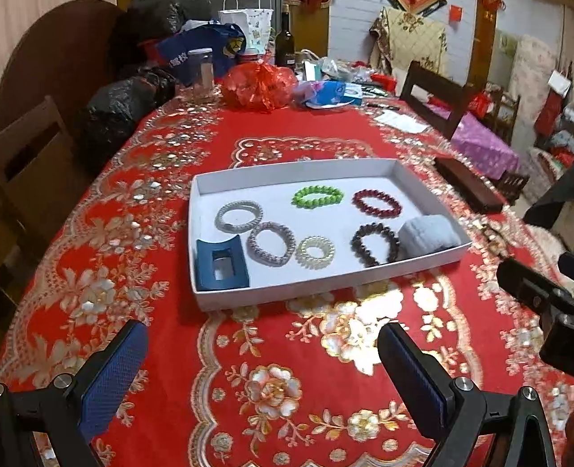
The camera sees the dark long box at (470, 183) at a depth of 442 mm.
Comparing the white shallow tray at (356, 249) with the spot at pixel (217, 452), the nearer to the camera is the spot at pixel (217, 452).
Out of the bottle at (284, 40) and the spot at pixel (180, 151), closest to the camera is the spot at pixel (180, 151).
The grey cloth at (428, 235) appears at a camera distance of 285 mm.
